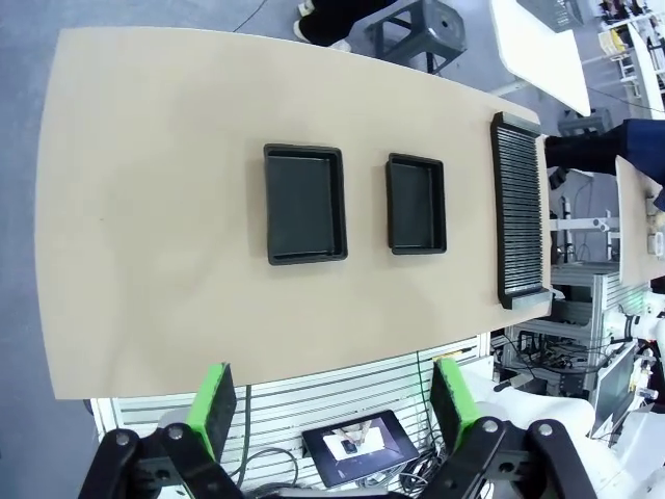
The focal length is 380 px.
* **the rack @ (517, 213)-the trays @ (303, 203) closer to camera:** the trays
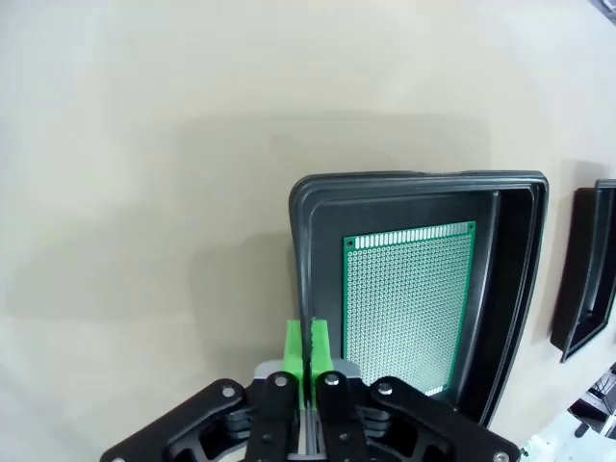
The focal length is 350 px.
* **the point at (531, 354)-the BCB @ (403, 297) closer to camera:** the BCB @ (403, 297)
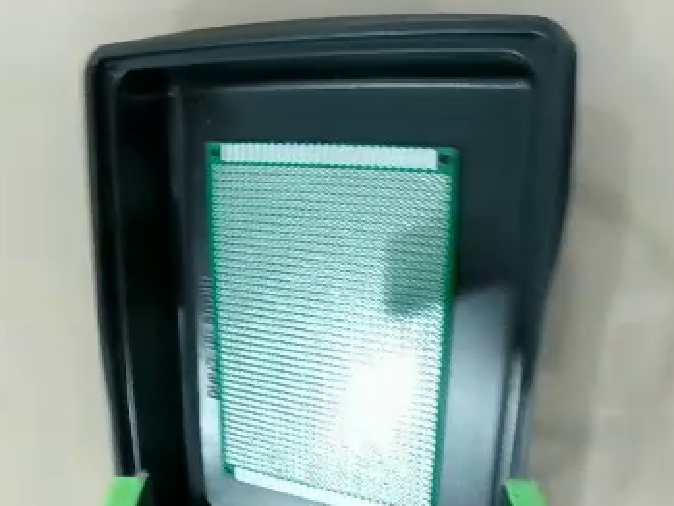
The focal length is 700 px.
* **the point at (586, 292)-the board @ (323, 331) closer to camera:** the point at (586, 292)
